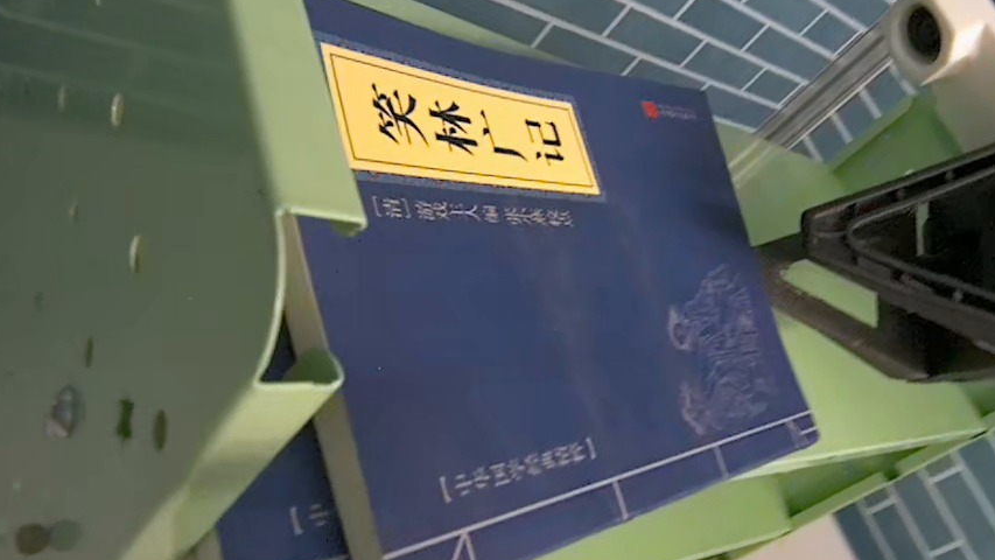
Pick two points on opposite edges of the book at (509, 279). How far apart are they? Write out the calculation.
Actual span ≈ 13.1 cm
Endpoints: (426, 30), (594, 532)
Span in pixels = √((594 − 426)² + (532 − 30)²) = 529 px
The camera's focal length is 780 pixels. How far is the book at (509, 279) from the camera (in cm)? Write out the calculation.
Distance from the camera = focal length × actual span ÷ span in pixels = 780 × 13.1 ÷ 529 = 19.3 cm
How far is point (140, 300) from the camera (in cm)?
13.1
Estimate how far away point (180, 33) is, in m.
0.124
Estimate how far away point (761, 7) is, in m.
0.778
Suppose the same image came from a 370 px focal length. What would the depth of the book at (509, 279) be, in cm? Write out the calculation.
Distance from the camera = focal length × actual span ÷ span in pixels = 370 × 13.1 ÷ 529 = 9.2 cm
